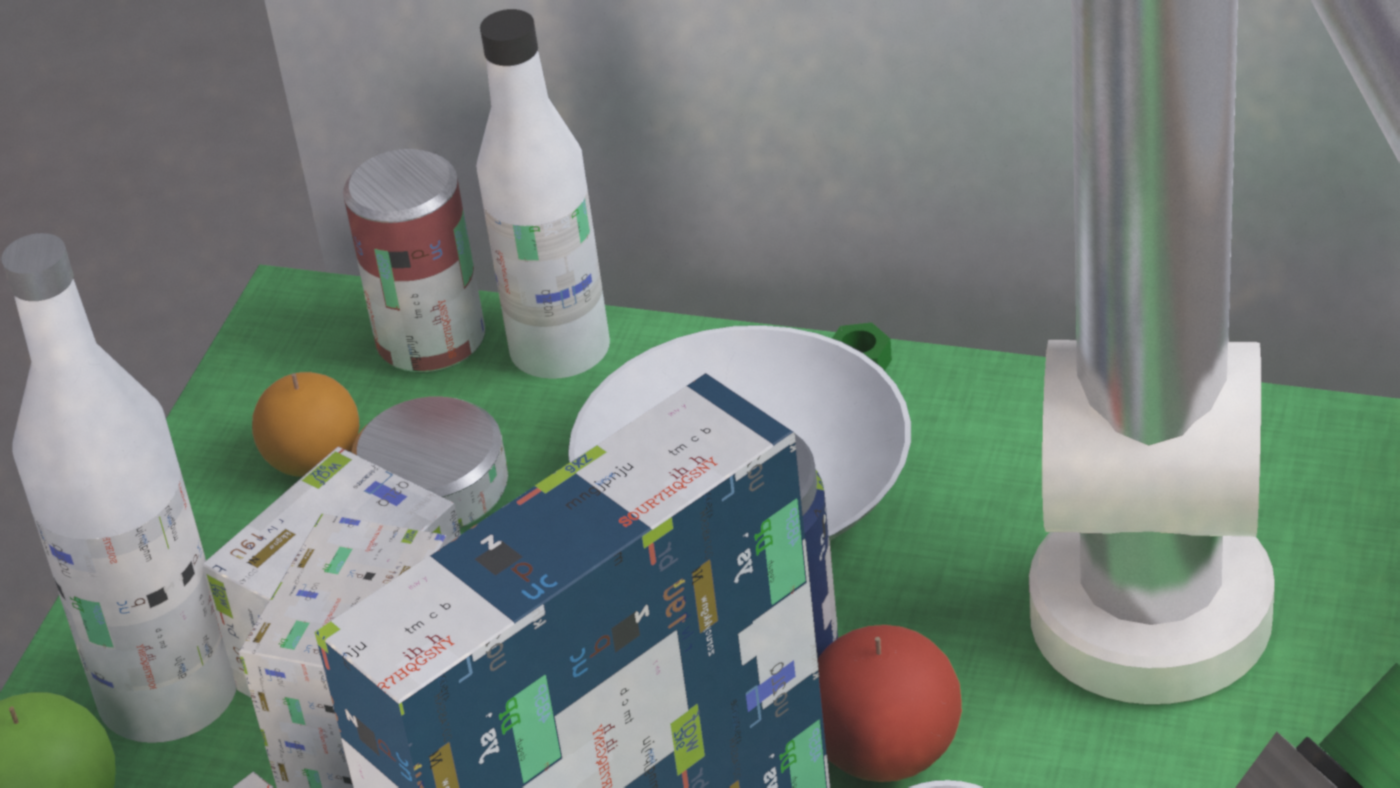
Comparing the point at (488,709) with the point at (773,247), the object at greater depth is the point at (773,247).
Comparing the point at (1377,232) with the point at (49,514), the object at greater depth is the point at (1377,232).
The camera is separated from the bottle at (537,212) by 5.6 feet.
